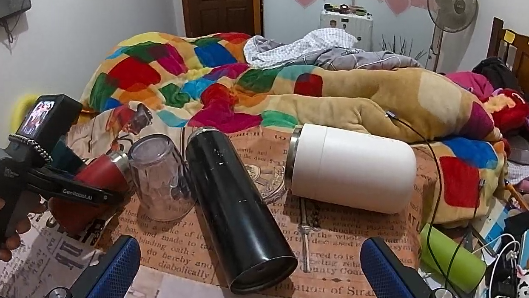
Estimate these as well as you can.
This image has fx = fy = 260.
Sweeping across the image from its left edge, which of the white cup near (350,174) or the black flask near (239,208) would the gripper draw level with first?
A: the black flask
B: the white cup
A
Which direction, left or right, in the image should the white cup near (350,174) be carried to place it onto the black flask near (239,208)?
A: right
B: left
B
